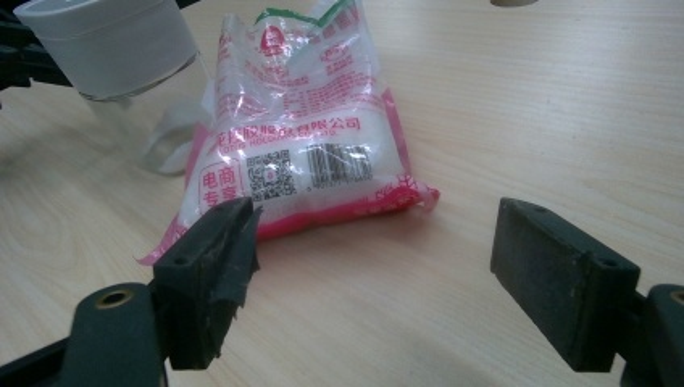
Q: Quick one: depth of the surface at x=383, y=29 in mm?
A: 384 mm
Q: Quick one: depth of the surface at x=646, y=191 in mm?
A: 175 mm
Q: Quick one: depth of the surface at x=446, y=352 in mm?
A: 139 mm
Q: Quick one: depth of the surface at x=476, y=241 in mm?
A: 173 mm
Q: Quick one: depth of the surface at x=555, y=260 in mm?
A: 74 mm
